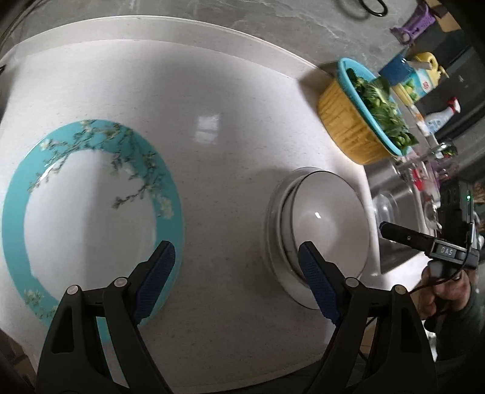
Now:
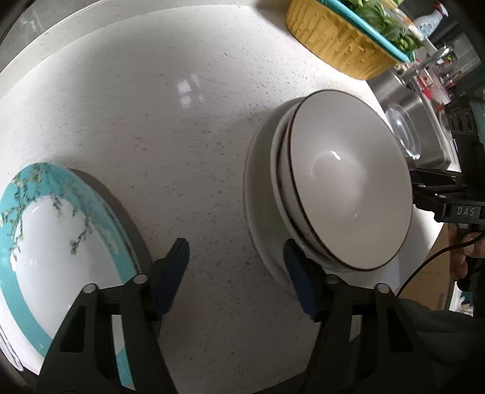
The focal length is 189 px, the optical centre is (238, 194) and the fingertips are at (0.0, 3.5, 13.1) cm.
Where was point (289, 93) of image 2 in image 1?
[303, 162]
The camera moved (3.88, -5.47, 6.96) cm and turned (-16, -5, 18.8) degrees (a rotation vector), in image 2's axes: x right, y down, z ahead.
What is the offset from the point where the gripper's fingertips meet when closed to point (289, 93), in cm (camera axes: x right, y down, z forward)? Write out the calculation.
In image 1: (303, 162)
Lens distortion: too large to triangulate
Depth: about 18.4 cm
Right of the camera: about 5.7 cm
Down from the camera: about -11.2 cm
Offset = (right, down, depth) - fingertips = (5.7, -11.2, 18.4) - (0.0, 3.5, 13.1) = (5.7, -14.7, 5.3) cm
Would the fingertips close on that exact spot? no
